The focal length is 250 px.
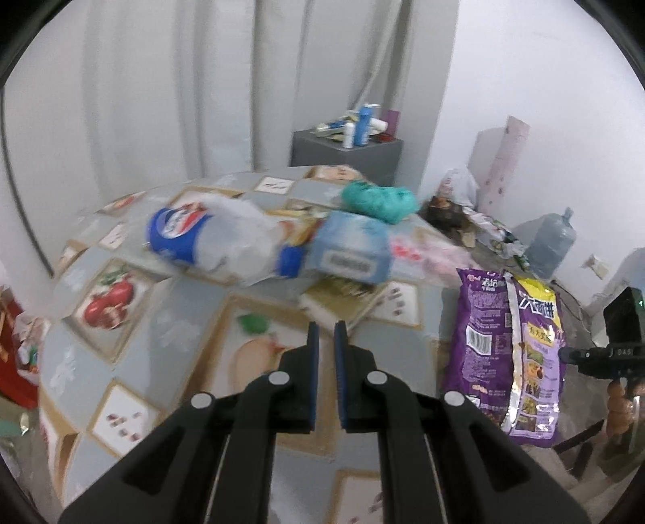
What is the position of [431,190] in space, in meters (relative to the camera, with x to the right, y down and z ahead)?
(0.698, -0.518, 1.419)

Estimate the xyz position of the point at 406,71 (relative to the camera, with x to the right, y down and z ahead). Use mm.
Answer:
(497, -1170, 1037)

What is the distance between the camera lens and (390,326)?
241 millimetres

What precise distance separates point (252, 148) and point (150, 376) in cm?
103.2

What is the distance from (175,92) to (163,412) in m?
1.055

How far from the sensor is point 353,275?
0.219m

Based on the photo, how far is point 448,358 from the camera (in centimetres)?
21.7

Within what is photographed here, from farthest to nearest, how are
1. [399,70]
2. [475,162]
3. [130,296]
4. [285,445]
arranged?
[475,162]
[399,70]
[130,296]
[285,445]

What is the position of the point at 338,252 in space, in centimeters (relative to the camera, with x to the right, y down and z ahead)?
(1.4, -1.7, 21.3)

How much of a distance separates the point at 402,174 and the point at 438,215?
1.133ft

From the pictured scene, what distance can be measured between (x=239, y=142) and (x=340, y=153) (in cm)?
42.6

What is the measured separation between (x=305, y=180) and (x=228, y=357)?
36.4 cm

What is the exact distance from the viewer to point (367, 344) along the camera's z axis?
0.224 meters

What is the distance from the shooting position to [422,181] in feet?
4.331

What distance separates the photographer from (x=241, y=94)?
0.762 metres

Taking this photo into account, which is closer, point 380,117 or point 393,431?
point 393,431

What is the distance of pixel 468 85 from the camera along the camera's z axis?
0.953 metres

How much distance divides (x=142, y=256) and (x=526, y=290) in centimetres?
48.4

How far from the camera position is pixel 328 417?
0.172 m

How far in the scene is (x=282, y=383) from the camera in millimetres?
75

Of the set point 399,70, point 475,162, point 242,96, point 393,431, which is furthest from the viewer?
point 475,162

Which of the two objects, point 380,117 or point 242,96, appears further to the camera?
point 380,117

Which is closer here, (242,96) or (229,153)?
(242,96)
